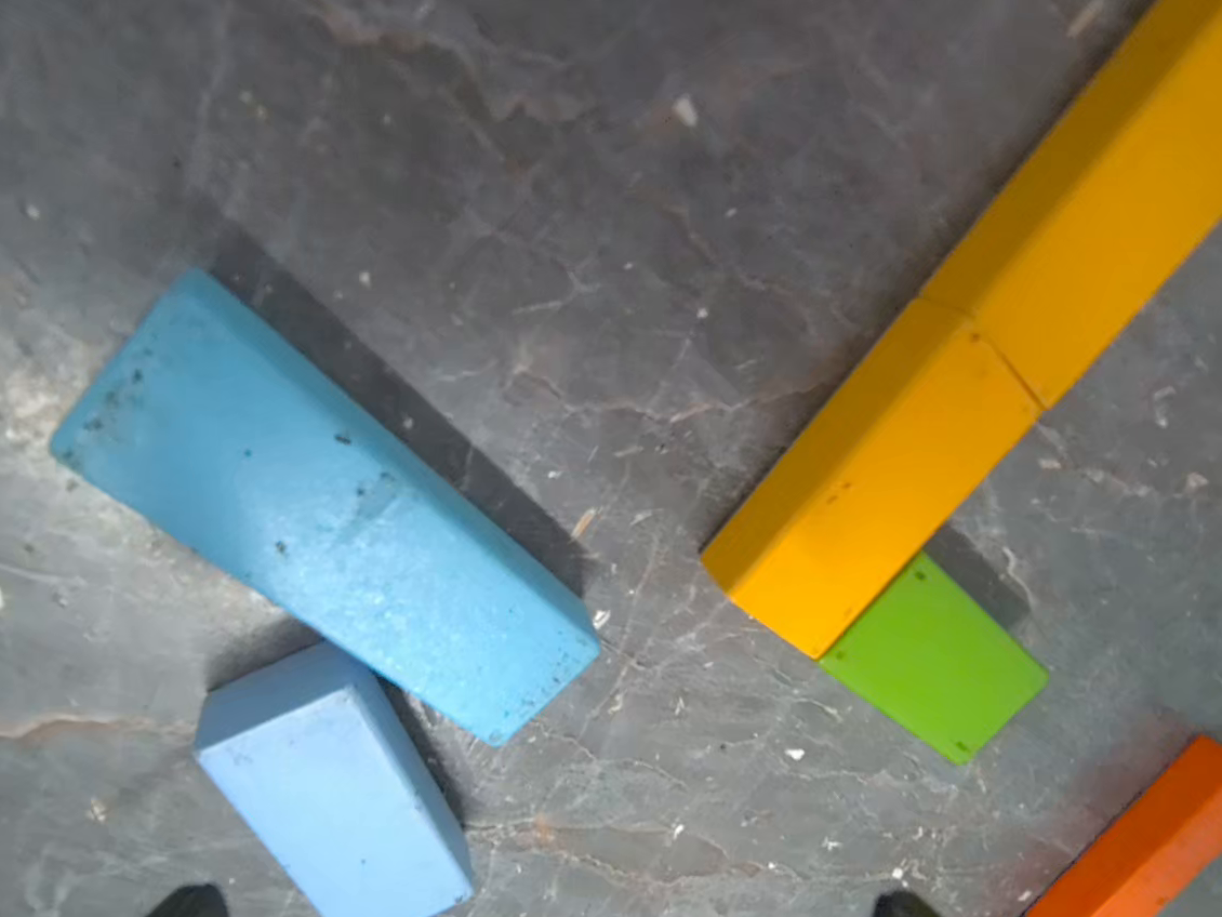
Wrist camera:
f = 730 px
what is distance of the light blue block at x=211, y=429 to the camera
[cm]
It's roughly 9.9cm from the lens.
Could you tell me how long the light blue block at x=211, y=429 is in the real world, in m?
I'd say 0.086m.
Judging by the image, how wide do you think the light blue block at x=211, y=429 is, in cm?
I'd say 3.0cm.
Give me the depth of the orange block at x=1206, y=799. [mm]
218mm, roughly.
